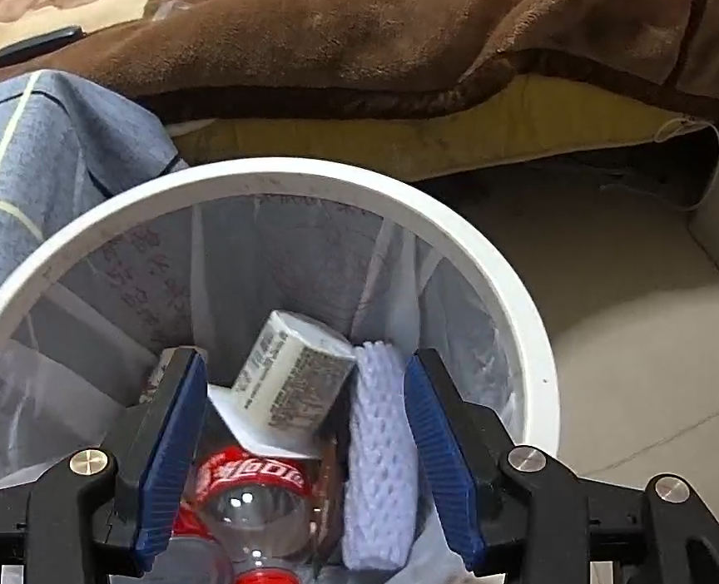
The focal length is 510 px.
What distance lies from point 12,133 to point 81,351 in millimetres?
192

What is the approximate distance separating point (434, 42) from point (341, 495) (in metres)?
0.493

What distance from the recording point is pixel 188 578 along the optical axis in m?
0.165

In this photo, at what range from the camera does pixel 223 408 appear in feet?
0.831

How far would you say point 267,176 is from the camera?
0.240 metres

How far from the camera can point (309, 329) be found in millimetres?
256

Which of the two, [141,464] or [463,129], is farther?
[463,129]

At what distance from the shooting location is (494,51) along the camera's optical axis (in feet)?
1.741

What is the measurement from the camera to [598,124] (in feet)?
2.108

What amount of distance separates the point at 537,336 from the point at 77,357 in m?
0.217

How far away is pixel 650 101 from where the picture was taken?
62.2cm

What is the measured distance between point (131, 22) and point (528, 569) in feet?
2.405

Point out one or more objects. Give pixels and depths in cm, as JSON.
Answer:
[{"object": "white carton", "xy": [292, 368], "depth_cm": 24.0}, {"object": "cola bottle", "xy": [255, 497], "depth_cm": 21.5}]

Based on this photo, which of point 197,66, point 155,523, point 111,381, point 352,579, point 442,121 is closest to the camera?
point 155,523

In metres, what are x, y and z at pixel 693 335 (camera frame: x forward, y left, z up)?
(0.728, -0.562, -0.087)

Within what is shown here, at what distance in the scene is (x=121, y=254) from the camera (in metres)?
0.242

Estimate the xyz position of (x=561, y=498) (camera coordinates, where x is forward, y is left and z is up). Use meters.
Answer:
(0.073, -0.033, -0.033)

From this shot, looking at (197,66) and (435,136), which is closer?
(197,66)
